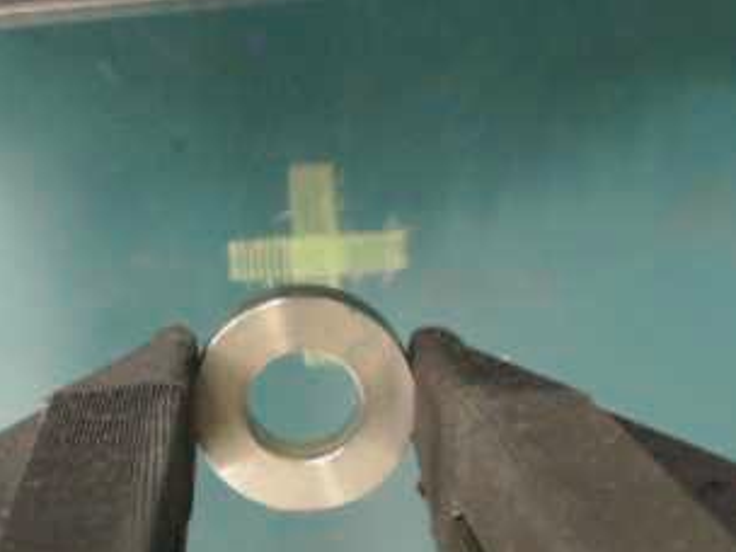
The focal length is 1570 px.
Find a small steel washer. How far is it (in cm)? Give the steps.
Position in the image: (284, 475)
Opposite edges: (303, 289), (303, 509)
Size in pixels = 509 − 289 = 220 px
Actual size ≈ 2.3 cm
Depth = focal length × actual size / size in pixels = 1570 × 2.3 / 220 = 16.4 cm
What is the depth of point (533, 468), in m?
0.112
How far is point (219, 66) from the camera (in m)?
0.194
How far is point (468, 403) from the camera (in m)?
0.129
